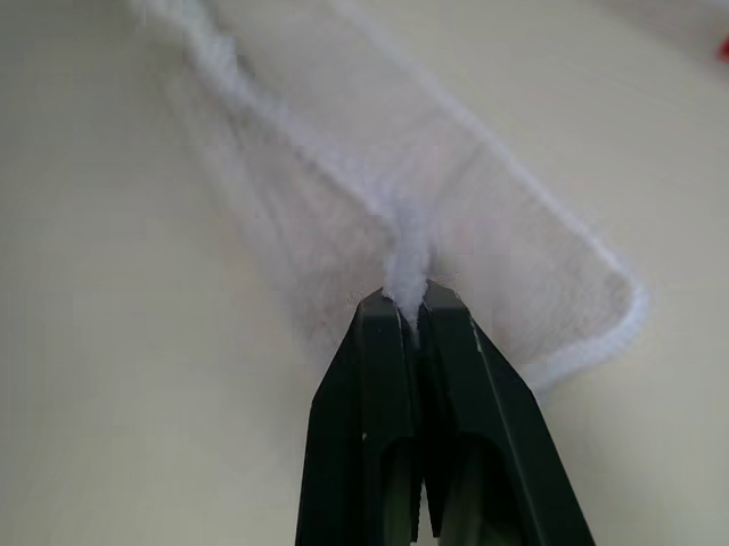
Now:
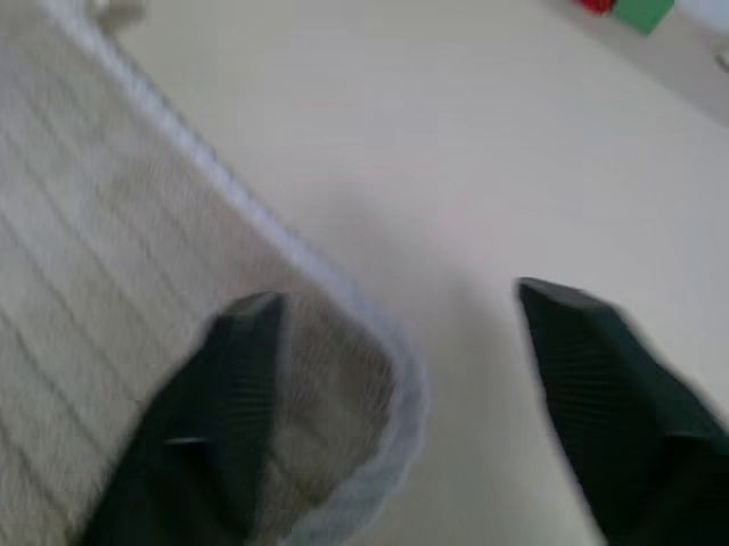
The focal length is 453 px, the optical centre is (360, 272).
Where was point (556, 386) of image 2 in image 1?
on the gripper
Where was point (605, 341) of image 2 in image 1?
on the gripper
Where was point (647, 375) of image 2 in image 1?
on the gripper
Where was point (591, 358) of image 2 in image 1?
on the gripper
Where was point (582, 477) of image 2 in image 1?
on the gripper
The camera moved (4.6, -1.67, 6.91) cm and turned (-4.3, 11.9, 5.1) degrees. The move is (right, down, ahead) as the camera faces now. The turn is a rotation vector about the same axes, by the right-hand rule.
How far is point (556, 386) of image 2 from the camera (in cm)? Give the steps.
Same point in image 1: it moves with the camera, so can't triangulate
Estimated depth ≈ 8.4 cm
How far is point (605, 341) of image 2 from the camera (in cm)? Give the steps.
Same point in image 1: it moves with the camera, so can't triangulate
Estimated depth ≈ 7.0 cm
